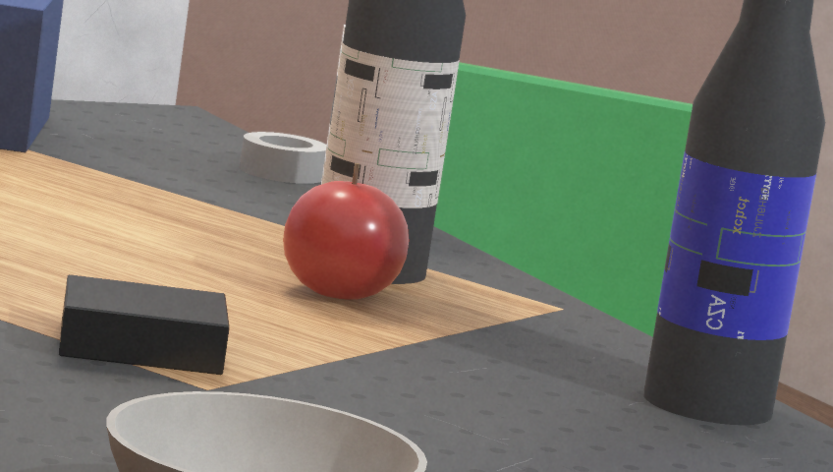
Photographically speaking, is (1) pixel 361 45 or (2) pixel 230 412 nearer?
(2) pixel 230 412

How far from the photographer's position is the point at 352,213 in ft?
4.598

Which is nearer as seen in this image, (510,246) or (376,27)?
(376,27)

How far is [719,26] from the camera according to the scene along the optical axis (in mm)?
5189

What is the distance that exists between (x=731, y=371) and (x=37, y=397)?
0.318m

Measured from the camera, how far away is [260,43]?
467.3 centimetres

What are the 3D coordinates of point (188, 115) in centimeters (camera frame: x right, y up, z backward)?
(-14.6, 7.7, -185.1)

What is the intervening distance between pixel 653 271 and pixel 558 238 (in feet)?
0.316

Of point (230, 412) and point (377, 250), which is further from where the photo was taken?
point (377, 250)

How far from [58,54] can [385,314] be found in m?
0.547

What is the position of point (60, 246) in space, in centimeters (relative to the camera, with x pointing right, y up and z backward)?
(-17.8, -0.5, -145.0)

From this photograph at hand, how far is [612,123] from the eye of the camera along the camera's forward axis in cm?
274.8

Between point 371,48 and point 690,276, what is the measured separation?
9.38 inches

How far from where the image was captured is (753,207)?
128.6cm

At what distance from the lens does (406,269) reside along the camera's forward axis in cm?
148.0

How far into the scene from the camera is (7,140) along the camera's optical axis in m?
1.658

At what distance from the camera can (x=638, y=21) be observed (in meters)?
5.085
